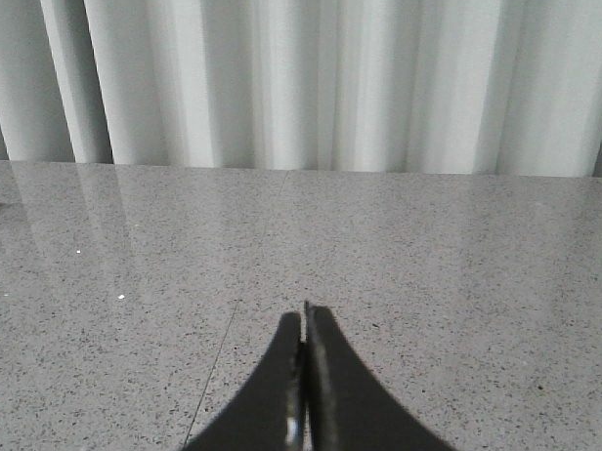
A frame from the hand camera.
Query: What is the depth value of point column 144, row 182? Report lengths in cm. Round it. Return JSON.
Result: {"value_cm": 69}
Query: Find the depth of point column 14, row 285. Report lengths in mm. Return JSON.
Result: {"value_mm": 463}
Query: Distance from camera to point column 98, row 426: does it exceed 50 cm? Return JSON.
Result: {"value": false}
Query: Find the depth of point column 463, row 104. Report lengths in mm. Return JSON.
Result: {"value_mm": 670}
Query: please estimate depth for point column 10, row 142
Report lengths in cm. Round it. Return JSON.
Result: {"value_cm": 76}
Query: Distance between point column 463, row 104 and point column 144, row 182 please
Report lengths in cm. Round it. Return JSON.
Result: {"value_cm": 46}
